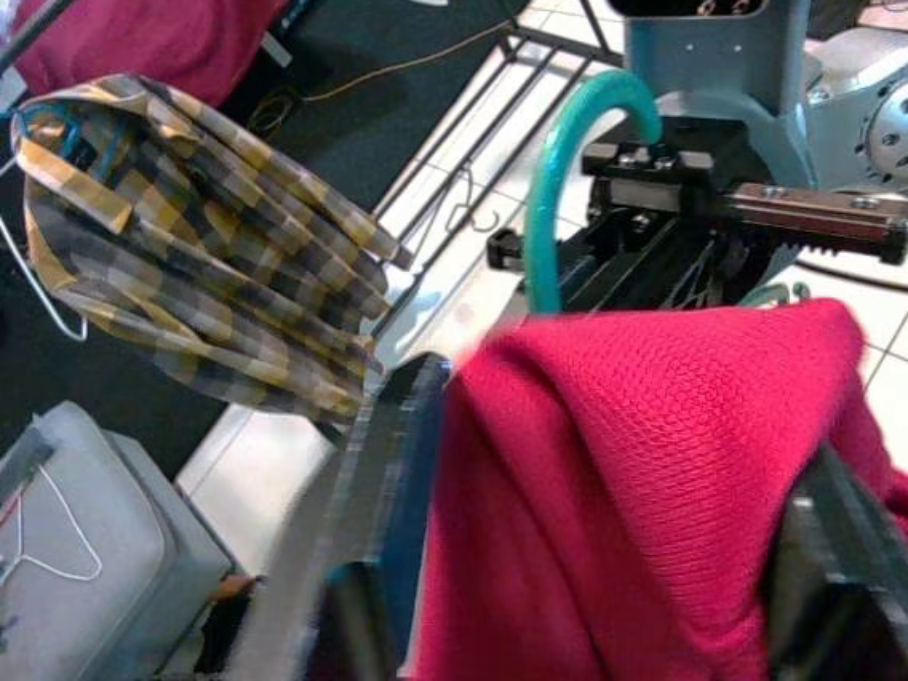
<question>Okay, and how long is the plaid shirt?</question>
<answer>693 millimeters</answer>
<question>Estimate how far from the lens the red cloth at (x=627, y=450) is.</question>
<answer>75 millimeters</answer>
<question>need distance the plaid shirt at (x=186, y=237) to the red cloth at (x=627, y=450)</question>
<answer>1109 millimeters</answer>
